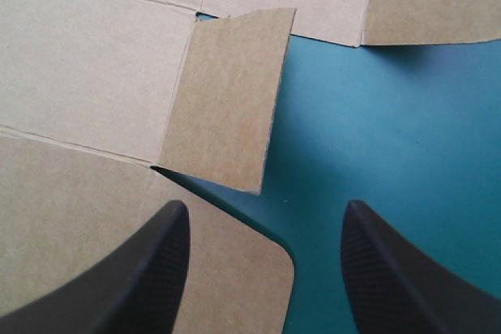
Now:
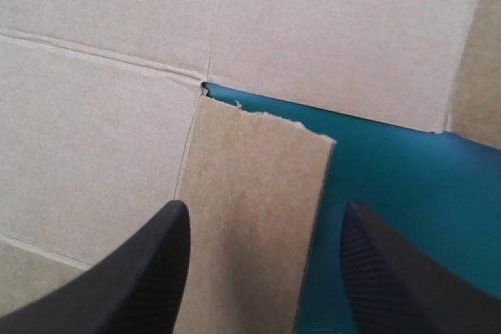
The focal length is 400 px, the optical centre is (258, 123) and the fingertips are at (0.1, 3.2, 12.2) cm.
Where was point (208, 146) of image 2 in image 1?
[203, 49]
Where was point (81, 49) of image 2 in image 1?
out of view
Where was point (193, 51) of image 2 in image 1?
out of view
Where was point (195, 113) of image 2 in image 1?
[191, 34]
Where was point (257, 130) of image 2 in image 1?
[244, 22]
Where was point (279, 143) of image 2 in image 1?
[261, 22]
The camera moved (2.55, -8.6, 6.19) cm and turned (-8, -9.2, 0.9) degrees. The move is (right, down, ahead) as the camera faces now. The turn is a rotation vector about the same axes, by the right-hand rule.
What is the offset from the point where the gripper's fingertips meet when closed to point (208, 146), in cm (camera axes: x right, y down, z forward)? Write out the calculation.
Match in image 1: (203, 49)
Lens distortion: small
Corrected for the turn = (203, 49) rotated by (8, 9.2, -0.9) degrees = (265, -9)
Parallax in y = -9 - 146 = -155 px
Pixels from centre = -9 - 123 = -132 px
Depth = (focal length * move down - pixels from centre * move ahead) / parallax = (400 * (-8.6) - (-132) * 6.19) / (-155) = (-3440 - (-817.08)) / (-155) = -2622.92 / (-155) = 16.9 cm
Right of the camera = (x - centre x) * depth / focal length = (208 - 258) * 16.9 / 400 = -2.1 cm
Down from the camera = (y - centre y) * depth / focal length = (146 - 123) * 16.9 / 400 = 1.0 cm
Offset = (right, down, depth) - fingertips = (-2.1, 1.0, 16.9) - (0.1, 3.2, 12.2) = (-2.2, -2.2, 4.7) cm
Would closing now pinch that exact spot? no
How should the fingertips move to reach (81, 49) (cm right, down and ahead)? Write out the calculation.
Match in image 1: out of view, so can't triangulate
Depth by eye: about 19.5 cm
Right of the camera = (x - centre x) * depth / focal length = (81 - 258) * 19.5 / 400 = -8.6 cm
Down from the camera = (y - centre y) * depth / focal length = (49 - 123) * 19.5 / 400 = -3.6 cm
Offset = (right, down, depth) - fingertips = (-8.6, -3.6, 19.5) - (0.1, 3.2, 12.2) = (-8.7, -6.8, 7.3) cm
Would closing now pinch that exact spot? no
